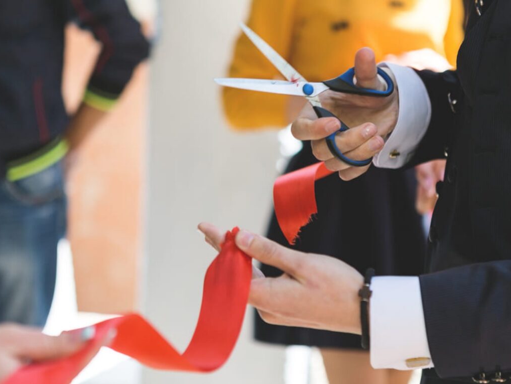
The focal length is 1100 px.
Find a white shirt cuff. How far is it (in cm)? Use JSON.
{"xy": [406, 118], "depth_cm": 103.0}
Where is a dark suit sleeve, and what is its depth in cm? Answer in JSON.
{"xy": [439, 115], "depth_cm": 106.9}
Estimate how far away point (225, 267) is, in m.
0.91
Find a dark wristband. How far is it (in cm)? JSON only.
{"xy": [365, 308], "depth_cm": 86.8}
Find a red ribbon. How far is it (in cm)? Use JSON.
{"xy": [297, 199], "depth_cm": 102.2}
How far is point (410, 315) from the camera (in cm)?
86.1
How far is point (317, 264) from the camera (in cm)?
87.0
